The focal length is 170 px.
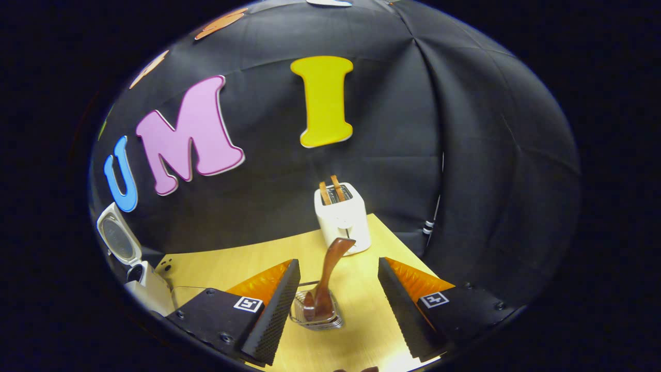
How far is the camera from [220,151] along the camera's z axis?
0.352m

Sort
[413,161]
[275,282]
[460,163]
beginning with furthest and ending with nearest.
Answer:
[413,161] > [460,163] > [275,282]

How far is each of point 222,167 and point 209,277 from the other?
431 mm

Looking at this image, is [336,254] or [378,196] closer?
[336,254]

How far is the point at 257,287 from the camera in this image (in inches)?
3.46

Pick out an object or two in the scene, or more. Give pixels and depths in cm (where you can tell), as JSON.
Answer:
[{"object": "white toaster", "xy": [344, 216], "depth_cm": 37.7}, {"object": "brown wooden spoon", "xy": [323, 285], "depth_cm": 21.8}, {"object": "wire chopstick holder", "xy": [315, 312]}, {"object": "yellow table", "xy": [248, 269], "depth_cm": 42.4}, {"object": "rice cooker", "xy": [141, 282]}]

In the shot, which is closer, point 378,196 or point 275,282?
point 275,282

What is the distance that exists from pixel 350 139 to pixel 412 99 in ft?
0.881

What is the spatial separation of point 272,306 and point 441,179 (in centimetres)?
61.1

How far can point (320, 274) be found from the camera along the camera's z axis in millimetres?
373

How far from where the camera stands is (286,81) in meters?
0.329

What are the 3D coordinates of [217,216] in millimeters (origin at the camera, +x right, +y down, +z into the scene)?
(-379, 96, 453)

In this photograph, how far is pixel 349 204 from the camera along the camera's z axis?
39.2cm

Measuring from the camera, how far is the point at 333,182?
0.471m

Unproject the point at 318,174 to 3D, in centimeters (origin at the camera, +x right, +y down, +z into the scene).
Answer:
(-4.1, -5.8, 52.1)

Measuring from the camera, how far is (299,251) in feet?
1.592

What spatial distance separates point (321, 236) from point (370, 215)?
202 millimetres

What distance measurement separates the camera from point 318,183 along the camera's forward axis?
1.760ft
